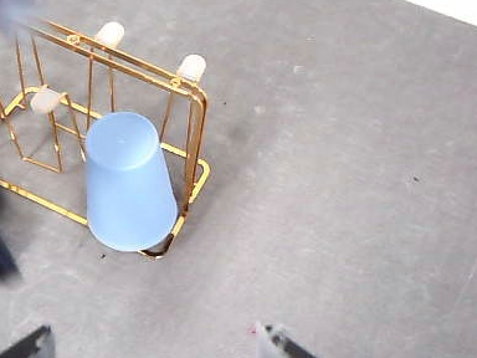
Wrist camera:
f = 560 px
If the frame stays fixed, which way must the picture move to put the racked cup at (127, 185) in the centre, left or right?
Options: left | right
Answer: right
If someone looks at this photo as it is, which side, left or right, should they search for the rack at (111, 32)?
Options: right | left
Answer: left
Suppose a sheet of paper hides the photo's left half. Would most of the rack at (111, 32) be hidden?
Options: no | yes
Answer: yes
